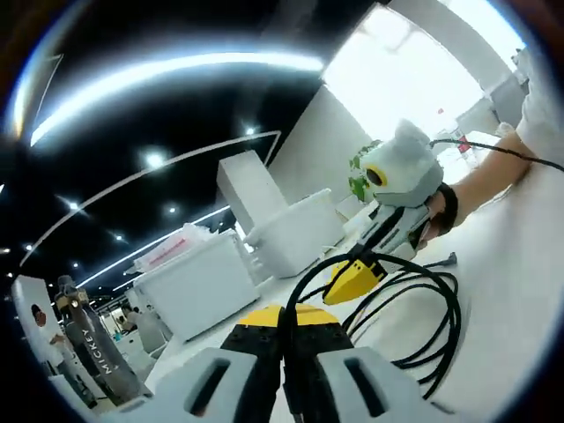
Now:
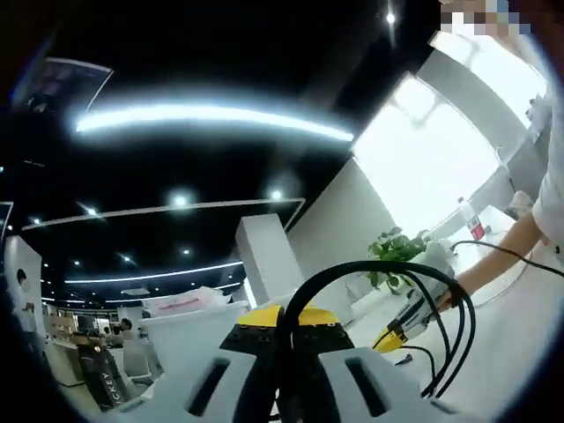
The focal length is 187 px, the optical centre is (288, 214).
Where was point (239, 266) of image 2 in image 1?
[227, 211]
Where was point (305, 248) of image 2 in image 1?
[288, 179]
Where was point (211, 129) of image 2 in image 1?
[172, 82]
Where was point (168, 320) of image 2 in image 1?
[159, 271]
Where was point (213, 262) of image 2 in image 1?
[201, 212]
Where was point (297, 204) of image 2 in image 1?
[273, 138]
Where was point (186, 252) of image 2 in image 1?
[172, 210]
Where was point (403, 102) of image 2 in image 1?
[374, 31]
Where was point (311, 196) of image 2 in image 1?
[286, 127]
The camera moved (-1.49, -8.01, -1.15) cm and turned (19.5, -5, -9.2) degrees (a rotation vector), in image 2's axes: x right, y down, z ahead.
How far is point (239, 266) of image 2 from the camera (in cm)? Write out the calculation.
In image 1: (227, 211)
Lens distortion: small
With the camera's turn undone = (227, 211) rotated by (-19.5, 5, 9.2) degrees = (238, 267)
Disparity in x = 238 - 239 = -1 px, too small to triangulate
Depth ≈ 514.5 cm
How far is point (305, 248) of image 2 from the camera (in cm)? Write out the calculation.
In image 1: (288, 179)
Lens distortion: small
With the camera's turn undone = (288, 179) rotated by (-19.5, 5, 9.2) degrees = (305, 245)
Disparity in y = 245 - 248 = -3 px, too small to triangulate
Depth ≈ 436.2 cm
